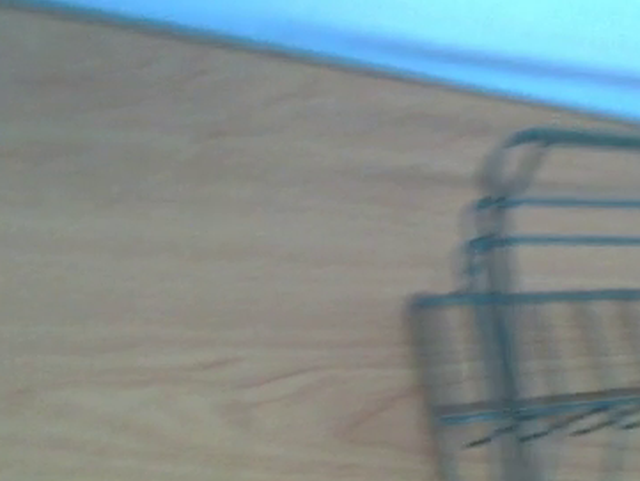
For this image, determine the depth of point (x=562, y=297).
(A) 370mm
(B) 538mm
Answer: (A)
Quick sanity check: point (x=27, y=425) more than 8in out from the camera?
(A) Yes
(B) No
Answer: (A)
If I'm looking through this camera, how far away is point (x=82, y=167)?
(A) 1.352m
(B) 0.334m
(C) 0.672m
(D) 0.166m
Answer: (B)
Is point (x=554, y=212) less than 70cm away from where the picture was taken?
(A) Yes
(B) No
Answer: (A)
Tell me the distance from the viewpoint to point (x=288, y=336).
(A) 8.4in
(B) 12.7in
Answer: (B)
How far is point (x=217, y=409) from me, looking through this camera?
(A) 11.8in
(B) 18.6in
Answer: (A)
